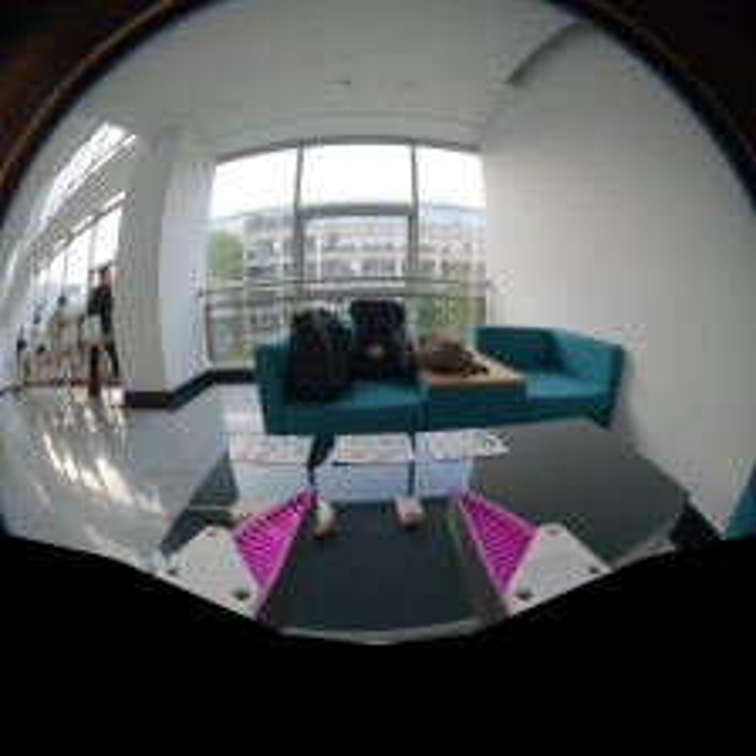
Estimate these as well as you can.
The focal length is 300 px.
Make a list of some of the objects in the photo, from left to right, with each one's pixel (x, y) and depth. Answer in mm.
pink object: [248, 507]; 470 mm
printed paper sheet: [264, 450]; 756 mm
black backpack: [318, 362]; 1153 mm
pink object: [325, 514]; 474 mm
printed paper sheet: [349, 447]; 784 mm
teal armchair: [366, 406]; 1162 mm
black backpack: [376, 329]; 1557 mm
pink object: [410, 511]; 492 mm
brown bag: [433, 352]; 1268 mm
printed paper sheet: [470, 443]; 783 mm
teal sofa: [568, 376]; 1512 mm
teal armchair: [568, 372]; 1571 mm

